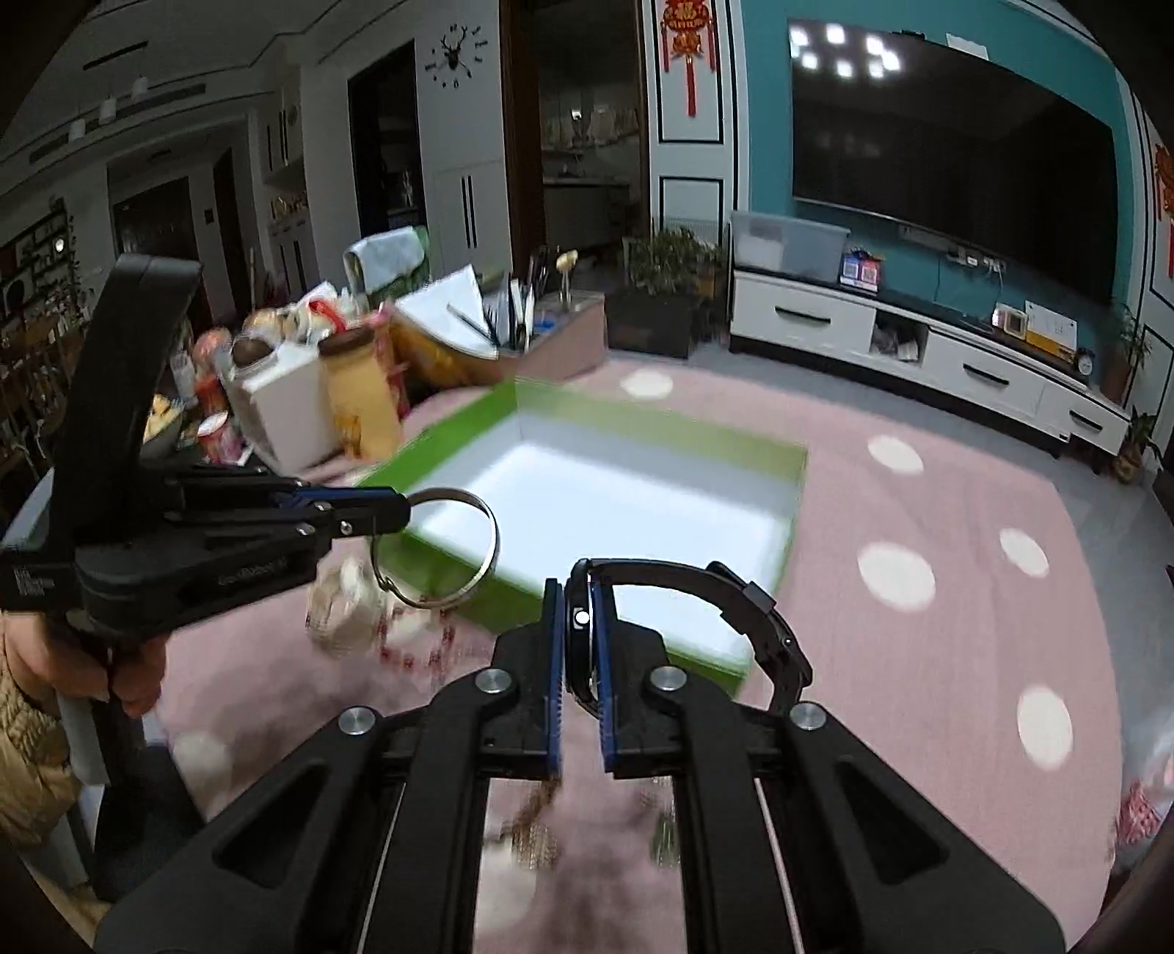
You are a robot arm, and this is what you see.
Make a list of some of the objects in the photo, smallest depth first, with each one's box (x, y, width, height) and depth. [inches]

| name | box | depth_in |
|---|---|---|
| green and white box | [364, 380, 442, 312] | 16.4 |
| yellow jar | [318, 327, 84, 134] | 17.1 |
| white paper | [395, 266, 104, 93] | 22.7 |
| clear plastic storage bin | [731, 211, 119, 72] | 58.2 |
| green potted plant | [607, 227, 100, 131] | 69.5 |
| green potted plant | [694, 243, 35, 98] | 76.6 |

